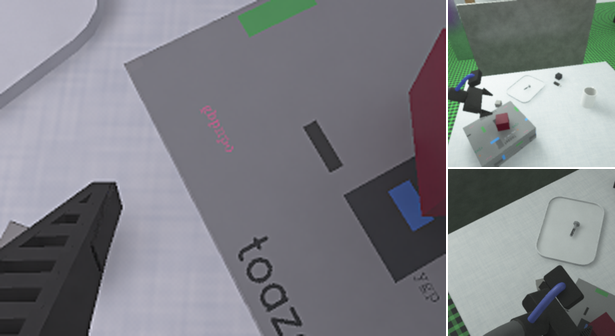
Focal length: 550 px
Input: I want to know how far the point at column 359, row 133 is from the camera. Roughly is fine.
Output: 8 in.
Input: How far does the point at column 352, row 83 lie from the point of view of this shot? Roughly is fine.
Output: 8 in.
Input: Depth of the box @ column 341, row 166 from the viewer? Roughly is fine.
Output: 8 in.
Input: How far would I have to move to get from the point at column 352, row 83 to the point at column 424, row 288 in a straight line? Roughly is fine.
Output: 3 in.
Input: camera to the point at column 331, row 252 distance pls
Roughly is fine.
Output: 8 in.
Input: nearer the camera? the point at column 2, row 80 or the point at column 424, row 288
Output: The point at column 424, row 288.
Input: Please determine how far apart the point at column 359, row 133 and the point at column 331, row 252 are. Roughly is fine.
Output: 2 in.
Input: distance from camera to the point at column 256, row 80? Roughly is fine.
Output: 8 in.
